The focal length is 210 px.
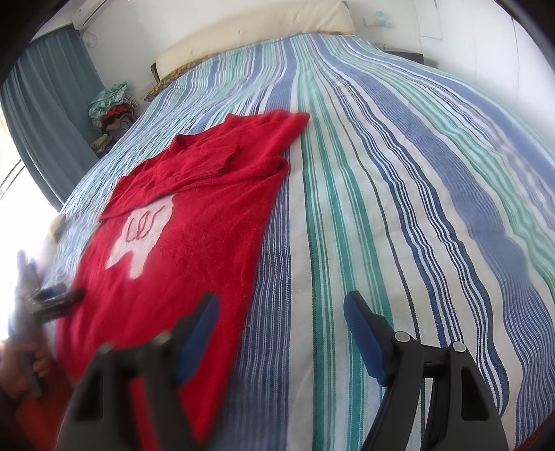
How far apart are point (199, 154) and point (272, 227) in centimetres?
20.7

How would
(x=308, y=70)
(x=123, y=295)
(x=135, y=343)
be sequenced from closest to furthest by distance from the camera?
(x=135, y=343) < (x=123, y=295) < (x=308, y=70)

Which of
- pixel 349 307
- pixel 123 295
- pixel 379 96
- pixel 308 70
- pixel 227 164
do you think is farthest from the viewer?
pixel 308 70

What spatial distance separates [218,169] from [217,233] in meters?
0.104

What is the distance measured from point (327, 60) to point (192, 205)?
1.018 metres

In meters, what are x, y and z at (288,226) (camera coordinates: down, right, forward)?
(-0.010, 0.007, 0.176)

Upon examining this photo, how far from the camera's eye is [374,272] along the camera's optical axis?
132 millimetres

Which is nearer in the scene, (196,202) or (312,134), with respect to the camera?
(196,202)

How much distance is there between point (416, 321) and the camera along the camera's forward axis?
10.0 centimetres

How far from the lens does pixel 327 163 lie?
216 millimetres

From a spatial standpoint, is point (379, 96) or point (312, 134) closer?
point (312, 134)

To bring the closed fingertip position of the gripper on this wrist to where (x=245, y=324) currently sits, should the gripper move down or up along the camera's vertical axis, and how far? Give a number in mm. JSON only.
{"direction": "down", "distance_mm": 21}

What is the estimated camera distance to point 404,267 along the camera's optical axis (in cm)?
12.6

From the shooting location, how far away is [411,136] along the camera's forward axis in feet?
0.690

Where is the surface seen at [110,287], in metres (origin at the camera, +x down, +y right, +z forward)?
(0.059, -0.206, 0.195)

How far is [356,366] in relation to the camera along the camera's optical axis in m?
0.099

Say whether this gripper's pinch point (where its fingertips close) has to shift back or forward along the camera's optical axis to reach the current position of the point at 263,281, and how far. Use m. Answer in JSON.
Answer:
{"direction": "forward", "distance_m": 0.024}

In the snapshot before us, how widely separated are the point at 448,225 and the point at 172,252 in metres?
0.248

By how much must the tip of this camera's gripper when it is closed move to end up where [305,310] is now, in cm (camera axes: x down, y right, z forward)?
(0.9, 1.5, 0.2)

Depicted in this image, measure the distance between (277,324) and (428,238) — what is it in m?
0.126

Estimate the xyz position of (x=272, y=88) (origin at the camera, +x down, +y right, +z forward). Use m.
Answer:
(-0.408, -0.019, 0.474)

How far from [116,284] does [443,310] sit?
306mm

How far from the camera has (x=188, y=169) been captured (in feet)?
0.923

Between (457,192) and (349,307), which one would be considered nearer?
(349,307)

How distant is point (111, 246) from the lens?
25.0cm

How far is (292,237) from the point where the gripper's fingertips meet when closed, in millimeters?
56

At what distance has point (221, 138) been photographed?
308 mm
